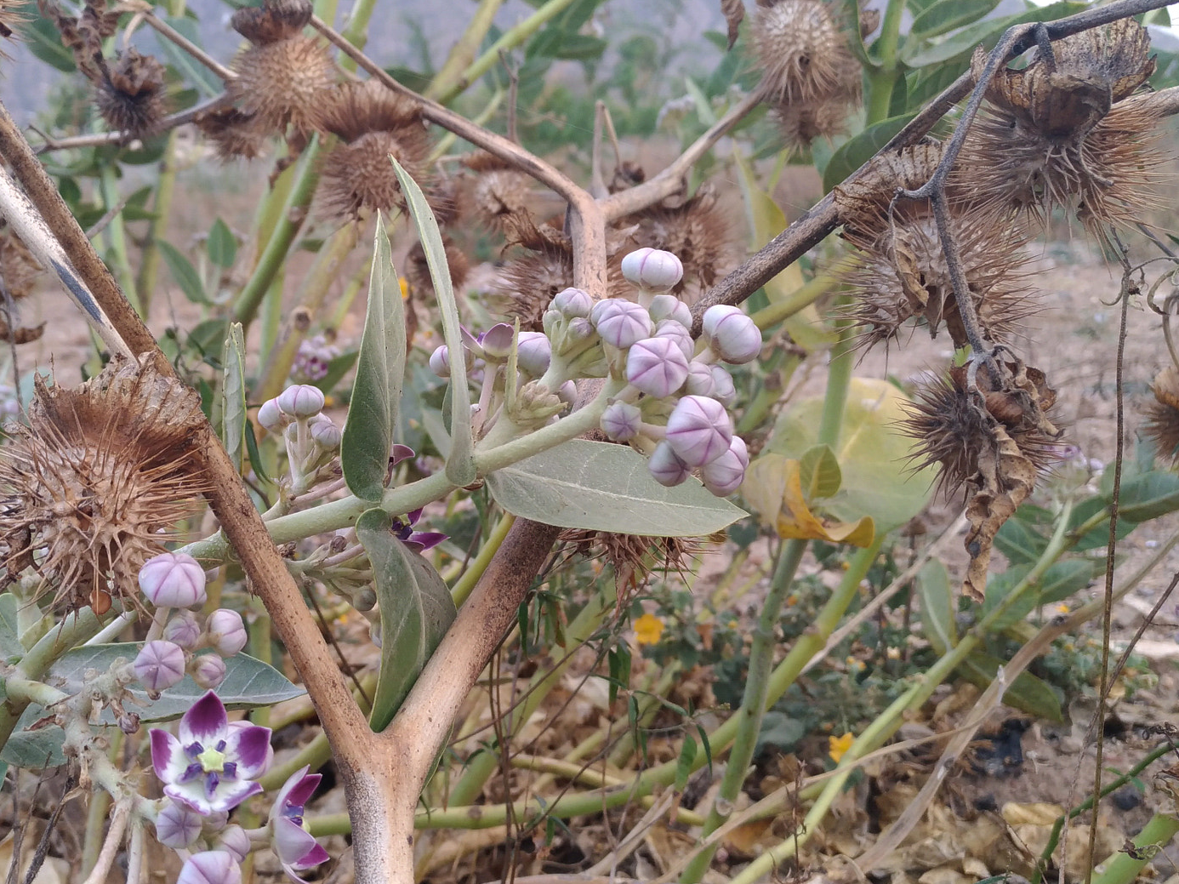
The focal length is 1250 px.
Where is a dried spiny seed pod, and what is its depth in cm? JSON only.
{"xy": [95, 480], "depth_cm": 21.6}
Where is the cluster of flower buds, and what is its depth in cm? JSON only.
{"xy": [669, 372], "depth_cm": 20.8}
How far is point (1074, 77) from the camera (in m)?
0.26
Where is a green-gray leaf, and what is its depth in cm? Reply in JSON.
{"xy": [451, 332], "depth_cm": 20.9}
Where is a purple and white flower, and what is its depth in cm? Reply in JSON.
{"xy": [211, 757], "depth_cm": 21.2}
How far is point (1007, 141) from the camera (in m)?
0.28
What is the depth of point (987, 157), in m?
0.29
